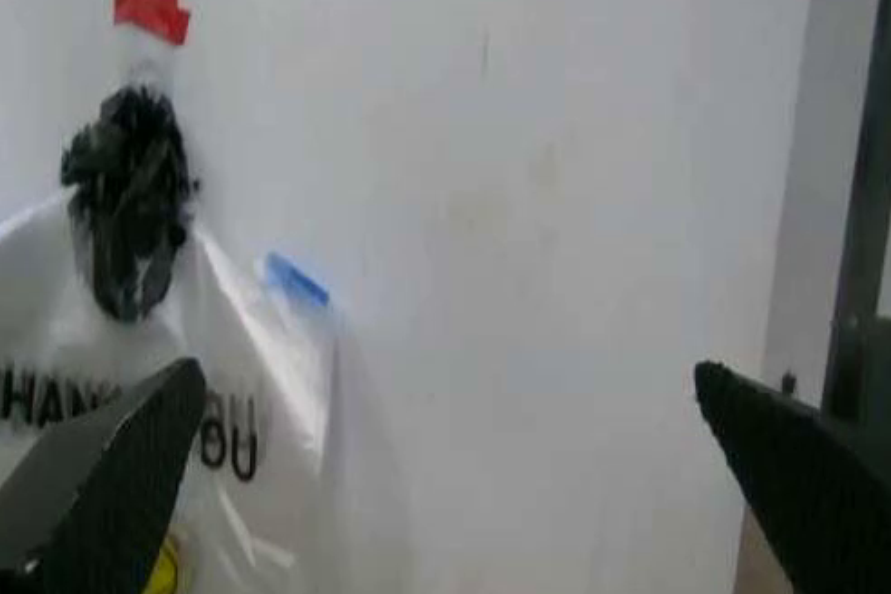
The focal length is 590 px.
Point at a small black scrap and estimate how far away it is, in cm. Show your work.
Pixel: (127, 165)
Opposite edges: (72, 216), (197, 189)
Size in pixels = √((197 − 72)² + (216 − 189)²) = 128 px
Physical size ≈ 9.2 cm
Distance = focal length × physical size / size in pixels = 590 × 9.2 / 128 = 42.4 cm
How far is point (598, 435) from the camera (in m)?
0.480
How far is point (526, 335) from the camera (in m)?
0.473
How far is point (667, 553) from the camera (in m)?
0.489
